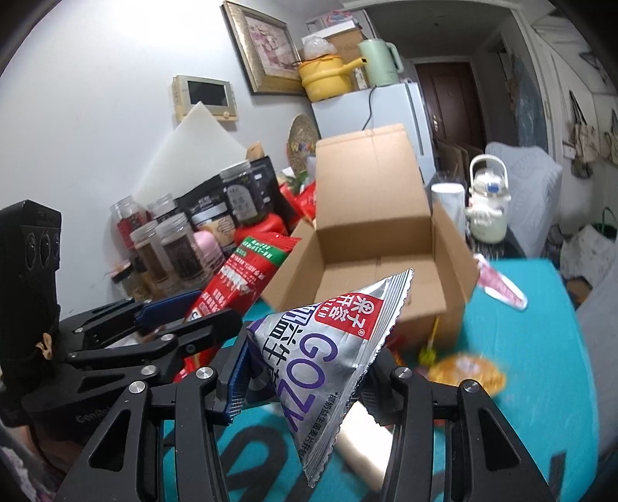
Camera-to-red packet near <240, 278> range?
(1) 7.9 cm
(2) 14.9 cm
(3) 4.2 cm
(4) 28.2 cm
2
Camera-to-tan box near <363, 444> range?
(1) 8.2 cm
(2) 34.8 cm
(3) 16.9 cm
3
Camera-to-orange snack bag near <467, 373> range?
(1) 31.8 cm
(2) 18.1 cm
2
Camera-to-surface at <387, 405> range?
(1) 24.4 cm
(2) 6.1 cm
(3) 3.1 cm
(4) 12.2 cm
2
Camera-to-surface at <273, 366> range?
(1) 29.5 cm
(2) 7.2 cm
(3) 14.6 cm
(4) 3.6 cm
2
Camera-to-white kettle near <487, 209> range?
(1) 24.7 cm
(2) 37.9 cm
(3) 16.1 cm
2
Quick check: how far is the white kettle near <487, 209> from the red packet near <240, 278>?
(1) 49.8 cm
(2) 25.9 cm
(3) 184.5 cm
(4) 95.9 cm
1
